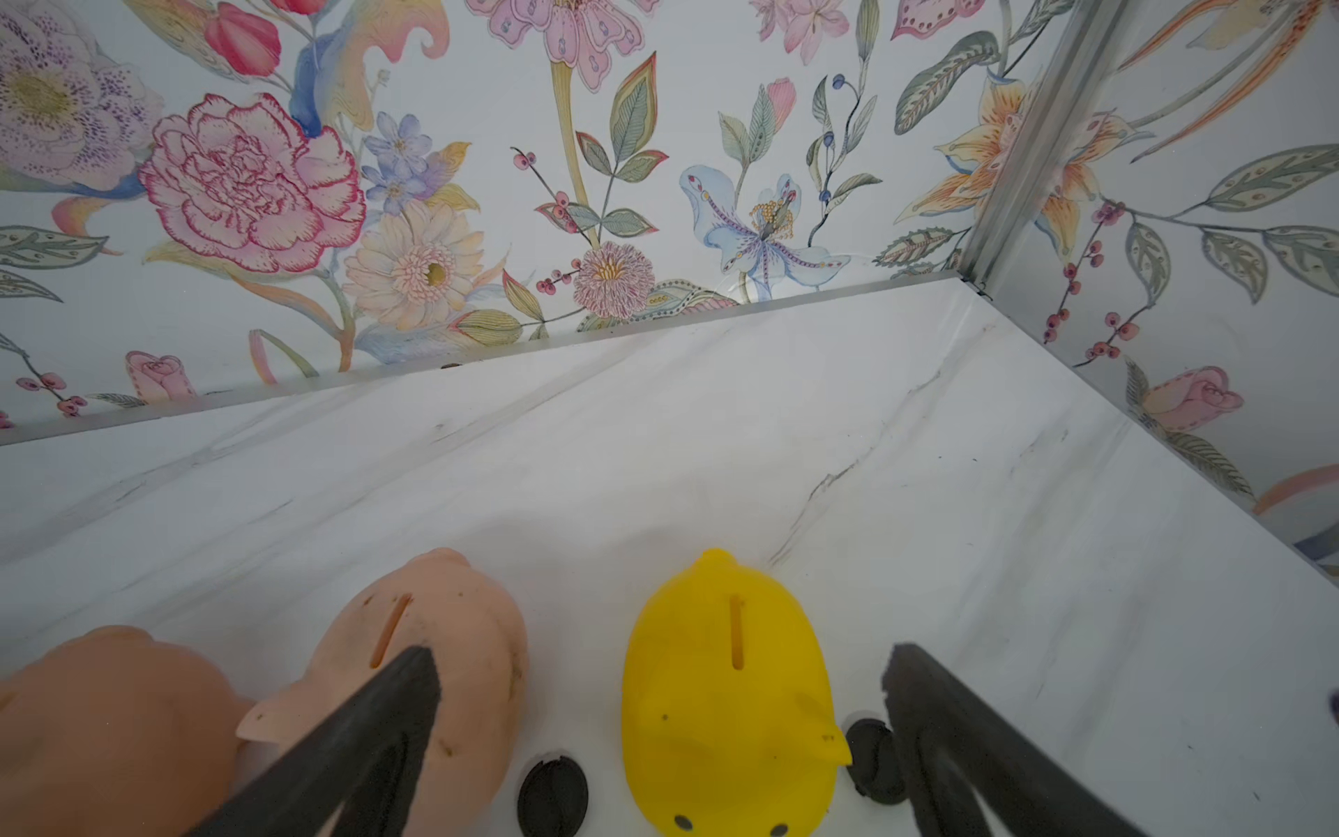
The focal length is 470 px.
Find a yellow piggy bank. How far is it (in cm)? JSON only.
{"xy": [724, 696], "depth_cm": 17.9}
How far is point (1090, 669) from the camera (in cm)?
28.2
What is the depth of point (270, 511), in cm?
35.8
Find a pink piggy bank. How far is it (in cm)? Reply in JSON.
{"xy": [448, 637], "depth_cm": 20.7}
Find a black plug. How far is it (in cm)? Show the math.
Position in the image: (551, 794)
Endpoints: (517, 794), (588, 794)
Apparent size = 588 − 517 = 71 px
True size ≈ 3.7 cm
Distance = focal length × true size / apparent size = 470 × 3.7 / 71 = 24.5 cm
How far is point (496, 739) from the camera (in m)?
0.210
